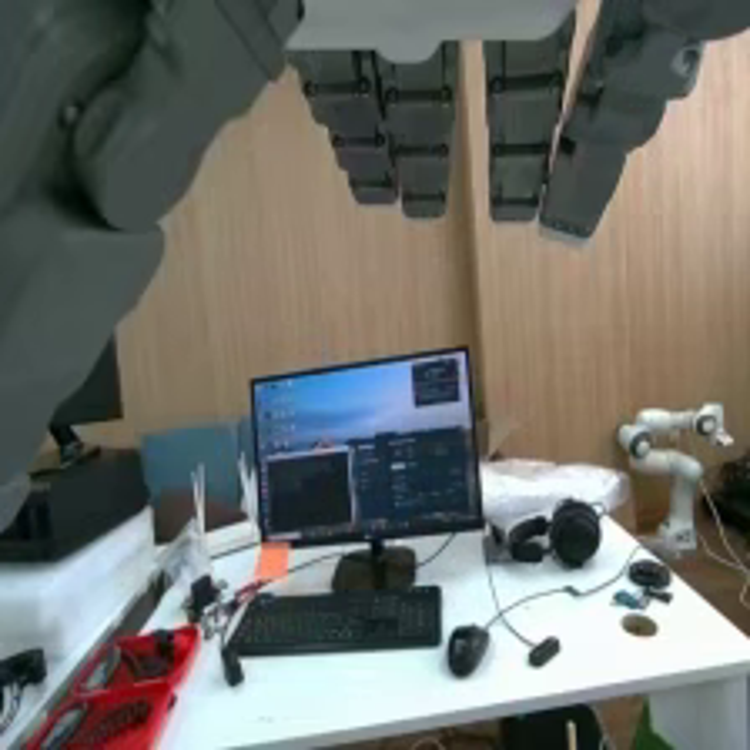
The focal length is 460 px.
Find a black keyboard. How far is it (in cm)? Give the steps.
Pixel: (336, 621)
Edge pixels: (234, 627), (441, 616)
Span in the image = √((441 - 234)² + (627 - 616)²) = 207 px
Real span ≈ 45.4 cm
Distance from the camera = focal length × real span / span in the image = 460 × 45.4 / 207 = 100.9 cm
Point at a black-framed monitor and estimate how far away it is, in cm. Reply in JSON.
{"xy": [366, 453], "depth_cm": 112.2}
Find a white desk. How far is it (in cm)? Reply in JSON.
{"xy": [550, 661], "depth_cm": 81.1}
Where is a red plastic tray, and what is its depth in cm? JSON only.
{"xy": [142, 657], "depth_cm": 95.1}
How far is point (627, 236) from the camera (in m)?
2.675
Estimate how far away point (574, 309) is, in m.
2.664
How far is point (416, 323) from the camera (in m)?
2.863
